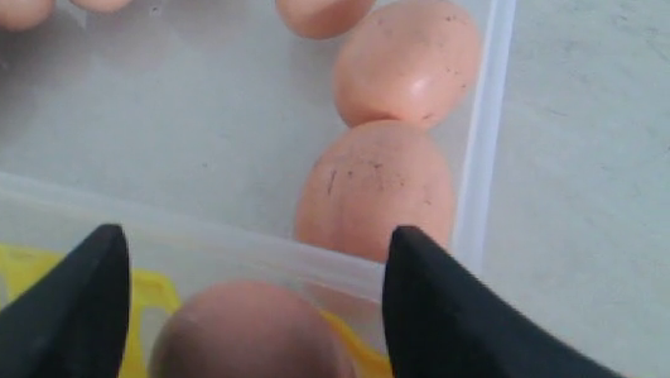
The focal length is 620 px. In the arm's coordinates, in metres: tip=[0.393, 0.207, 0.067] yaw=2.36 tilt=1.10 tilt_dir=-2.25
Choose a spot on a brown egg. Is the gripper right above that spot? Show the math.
Brown egg: pixel (254, 363)
Going straight down, the gripper lands at: (268, 288)
Error right in the image ≈ -0.002 m
Error up in the image ≈ -0.016 m
Image right, in the arm's axes = (cos(yaw), sin(yaw)) = (cos(2.36), sin(2.36)) = (-0.710, 0.704)
Image up, in the arm's axes = (-sin(yaw), cos(yaw)) = (-0.704, -0.710)
Move = error right × image right + error up × image up = -0.002 × (-0.710, 0.704) + (-0.016) × (-0.704, -0.710) = (0.013, 0.010) m
Goal = tip + move = (0.393, 0.207) + (0.013, 0.010) = (0.406, 0.217) m
Length of the move = √(0.013² + 0.010²) = 0.016 m
Lined up (within 0.02 m)? 0.016 < 0.02, so yes
